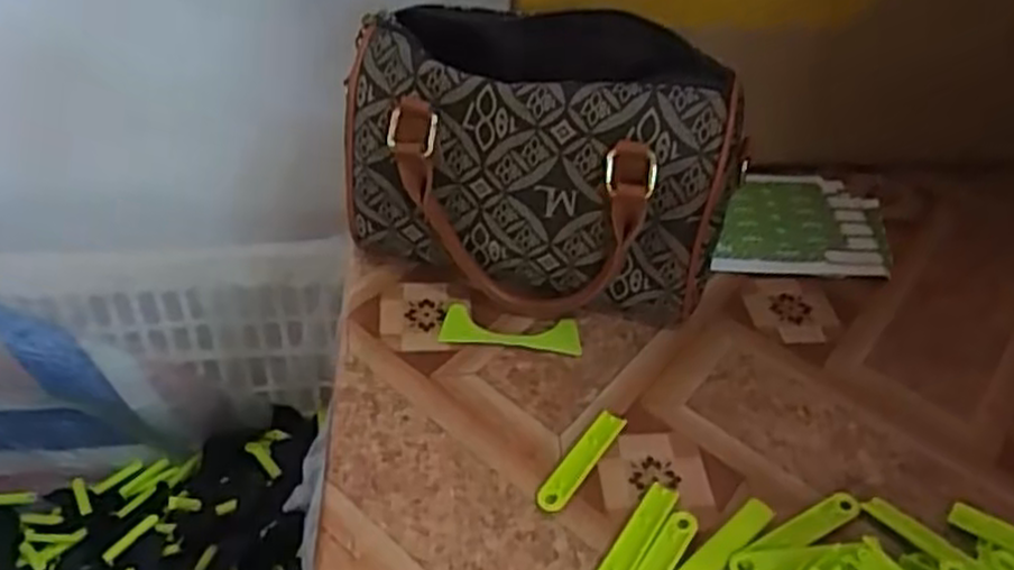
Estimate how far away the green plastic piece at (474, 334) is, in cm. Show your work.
Opposite edges: (441, 323), (580, 337)
Real size ≈ 8.7 cm
Apparent size = sqrt((580 - 441)^2 + (337 - 323)^2) = 140 px
Focal length ≈ 860 px
Depth = focal length * real size / apparent size = 860 * 8.7 / 140 = 53.4 cm
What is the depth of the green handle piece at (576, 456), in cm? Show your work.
Opposite edges: (617, 415), (541, 510)
Real size ≈ 6.4 cm
Apparent size = sqrt((617 - 541)^2 + (510 - 415)^2) = 122 px
Depth = focal length * real size / apparent size = 860 * 6.4 / 122 = 45.1 cm
